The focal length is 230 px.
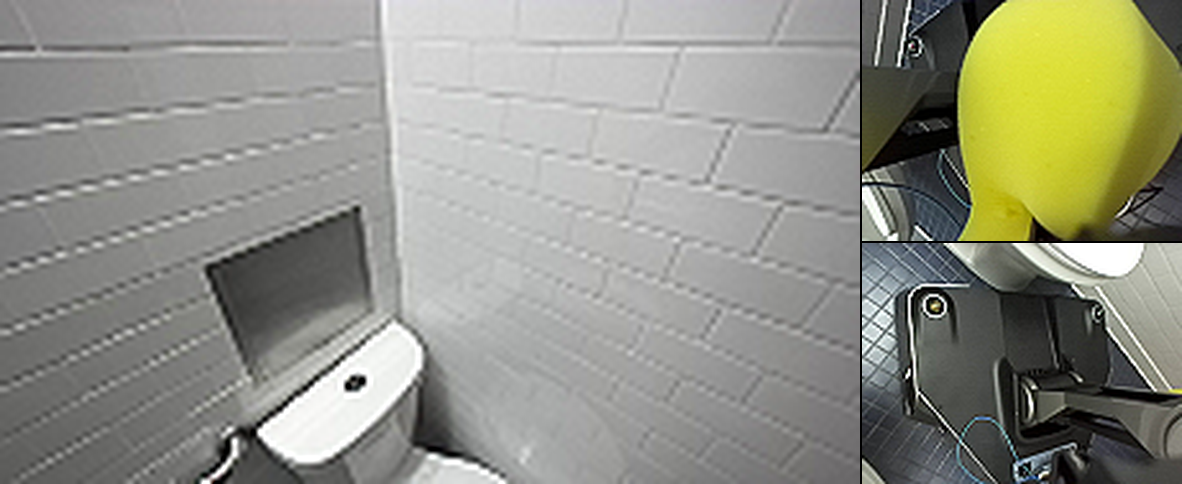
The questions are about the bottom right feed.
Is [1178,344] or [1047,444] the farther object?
[1178,344]

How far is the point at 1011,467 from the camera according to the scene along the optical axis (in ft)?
1.96

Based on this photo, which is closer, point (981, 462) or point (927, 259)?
point (981, 462)

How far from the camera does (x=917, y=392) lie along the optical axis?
0.49 meters

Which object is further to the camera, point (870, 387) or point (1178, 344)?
point (1178, 344)

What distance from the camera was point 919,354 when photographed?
1.649 feet

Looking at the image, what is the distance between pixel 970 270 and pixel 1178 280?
73.1 cm

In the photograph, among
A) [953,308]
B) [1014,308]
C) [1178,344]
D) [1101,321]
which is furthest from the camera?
[1178,344]

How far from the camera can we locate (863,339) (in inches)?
24.97

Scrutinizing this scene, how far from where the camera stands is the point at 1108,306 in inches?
43.52

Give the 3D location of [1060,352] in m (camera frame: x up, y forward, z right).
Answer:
(0.036, 0.731, 0.122)

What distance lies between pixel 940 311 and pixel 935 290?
47 millimetres

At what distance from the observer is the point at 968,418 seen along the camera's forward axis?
54.5cm

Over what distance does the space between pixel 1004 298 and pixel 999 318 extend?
86 millimetres

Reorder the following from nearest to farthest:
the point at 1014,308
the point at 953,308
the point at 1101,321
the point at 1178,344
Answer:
1. the point at 953,308
2. the point at 1014,308
3. the point at 1101,321
4. the point at 1178,344

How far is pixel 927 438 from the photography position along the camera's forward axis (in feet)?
2.33

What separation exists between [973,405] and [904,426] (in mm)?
273

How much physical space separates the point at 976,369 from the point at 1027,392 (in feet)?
0.45

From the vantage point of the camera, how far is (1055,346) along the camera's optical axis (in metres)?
0.74

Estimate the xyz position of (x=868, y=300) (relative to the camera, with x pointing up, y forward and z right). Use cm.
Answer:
(17.7, 65.0, -43.2)

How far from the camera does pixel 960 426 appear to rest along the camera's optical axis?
534 mm

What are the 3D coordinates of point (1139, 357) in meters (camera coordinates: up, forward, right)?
(0.035, 1.287, 0.662)

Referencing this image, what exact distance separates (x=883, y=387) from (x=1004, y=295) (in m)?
0.43
